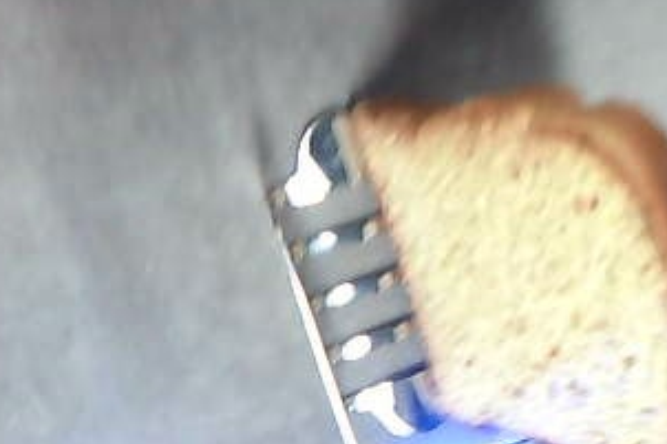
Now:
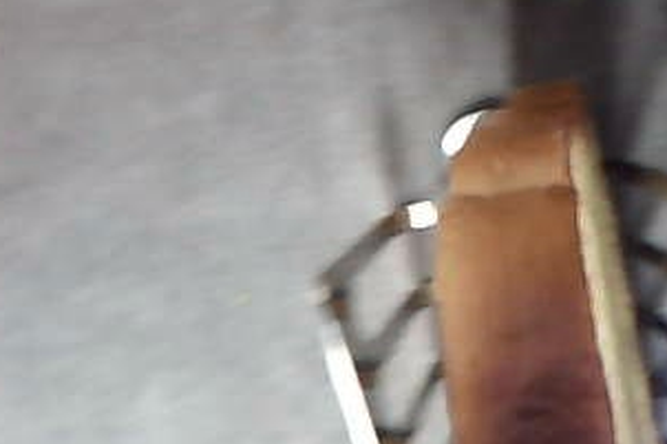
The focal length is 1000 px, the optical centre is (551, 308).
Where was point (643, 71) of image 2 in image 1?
[436, 88]
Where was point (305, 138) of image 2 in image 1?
[198, 139]
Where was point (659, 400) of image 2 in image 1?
hidden
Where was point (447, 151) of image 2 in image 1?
[304, 146]
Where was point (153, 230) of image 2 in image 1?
[78, 215]
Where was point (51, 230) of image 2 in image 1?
out of view
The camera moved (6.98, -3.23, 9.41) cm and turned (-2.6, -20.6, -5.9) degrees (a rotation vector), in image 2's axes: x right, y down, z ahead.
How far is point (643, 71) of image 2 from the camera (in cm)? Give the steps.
Same point in image 1: (436, 88)
Lens distortion: small
Without the rotation = (436, 88) rotated by (2.6, 20.6, 5.9) degrees = (828, 41)
Disparity in x = 828 − 643 = 185 px
Pixels from centre = 828 − 551 = 277 px
Depth = (focal length × move right − pixels from centre × move ahead) ÷ disparity = (1000 × 6.98 − 277 × 9.41) ÷ 185 = (6980 − 2606.57) ÷ 185 = 4373.43 ÷ 185 = 23.6 cm
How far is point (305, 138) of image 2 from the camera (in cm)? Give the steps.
Same point in image 1: (198, 139)
Lens distortion: small
Without the rotation = (198, 139) rotated by (2.6, 20.6, 5.9) degrees = (590, 86)
Disparity in x = 590 − 305 = 285 px
Pixels from centre = 590 − 551 = 39 px
Depth = (focal length × move right − pixels from centre × move ahead) ÷ disparity = (1000 × 6.98 − 39 × 9.41) ÷ 285 = (6980 − 366.99) ÷ 285 = 6613.01 ÷ 285 = 23.2 cm
